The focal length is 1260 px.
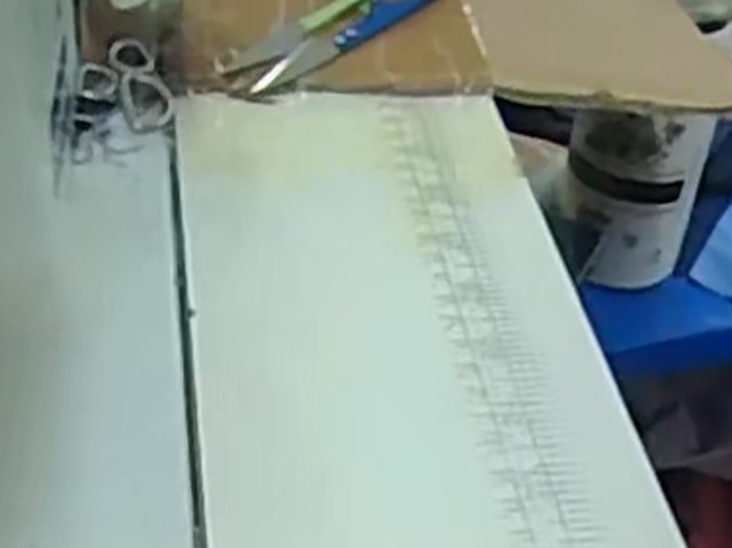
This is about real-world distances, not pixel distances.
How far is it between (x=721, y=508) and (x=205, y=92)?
775 millimetres

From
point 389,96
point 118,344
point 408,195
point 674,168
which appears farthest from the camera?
point 674,168

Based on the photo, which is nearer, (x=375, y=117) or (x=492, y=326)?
(x=492, y=326)

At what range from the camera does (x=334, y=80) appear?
1.552 feet

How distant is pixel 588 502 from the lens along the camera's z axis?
1.081 ft

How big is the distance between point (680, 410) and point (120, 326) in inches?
31.48

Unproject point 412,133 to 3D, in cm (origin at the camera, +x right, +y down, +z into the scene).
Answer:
(1.7, -5.1, 45.6)

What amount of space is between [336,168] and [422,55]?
75 millimetres

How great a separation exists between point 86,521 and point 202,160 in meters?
0.154

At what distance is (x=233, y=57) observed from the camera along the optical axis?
476 millimetres

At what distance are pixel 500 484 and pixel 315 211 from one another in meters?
0.126

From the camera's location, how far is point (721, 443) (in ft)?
3.568

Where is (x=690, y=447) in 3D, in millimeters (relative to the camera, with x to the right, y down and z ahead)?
(278, 148, 1084)

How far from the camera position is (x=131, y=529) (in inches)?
12.59

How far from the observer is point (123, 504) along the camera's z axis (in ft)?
1.064

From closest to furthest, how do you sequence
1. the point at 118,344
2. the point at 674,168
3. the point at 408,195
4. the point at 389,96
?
the point at 118,344, the point at 408,195, the point at 389,96, the point at 674,168

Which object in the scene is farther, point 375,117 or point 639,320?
point 639,320

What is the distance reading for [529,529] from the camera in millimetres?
325

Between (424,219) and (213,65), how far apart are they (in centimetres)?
11.5

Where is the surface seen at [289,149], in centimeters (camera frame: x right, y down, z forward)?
(-2.7, -4.4, 44.1)

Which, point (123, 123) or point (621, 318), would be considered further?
point (621, 318)

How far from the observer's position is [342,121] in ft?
1.503

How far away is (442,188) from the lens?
434mm
